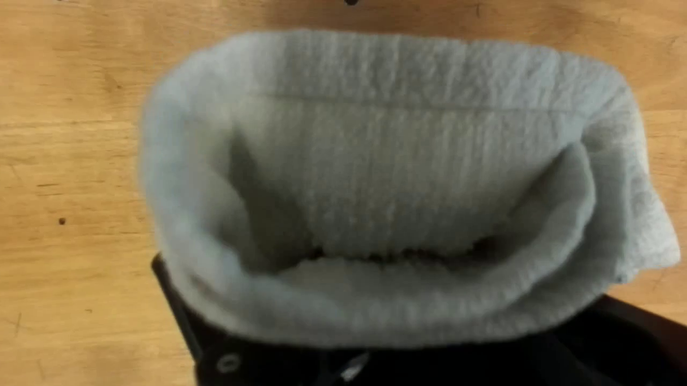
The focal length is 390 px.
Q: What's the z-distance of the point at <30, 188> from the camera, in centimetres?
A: 24 cm
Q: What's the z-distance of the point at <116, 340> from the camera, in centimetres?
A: 28 cm
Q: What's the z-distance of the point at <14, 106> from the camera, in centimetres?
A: 23 cm
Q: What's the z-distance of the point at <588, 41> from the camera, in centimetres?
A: 25 cm
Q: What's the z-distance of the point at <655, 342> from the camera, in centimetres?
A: 9 cm
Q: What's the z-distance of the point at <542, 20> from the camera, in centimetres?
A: 24 cm
